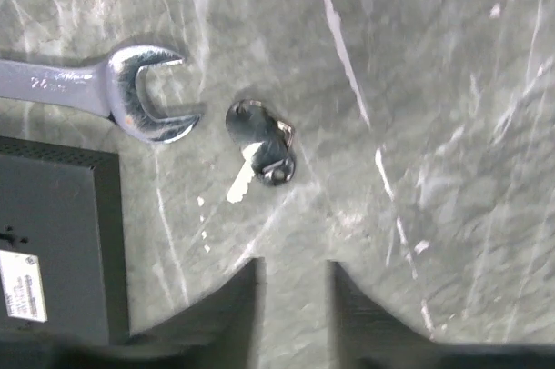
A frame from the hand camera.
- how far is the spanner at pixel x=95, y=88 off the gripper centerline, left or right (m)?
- left 0.100 m
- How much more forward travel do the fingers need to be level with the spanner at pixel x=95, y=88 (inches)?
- 3.5 in
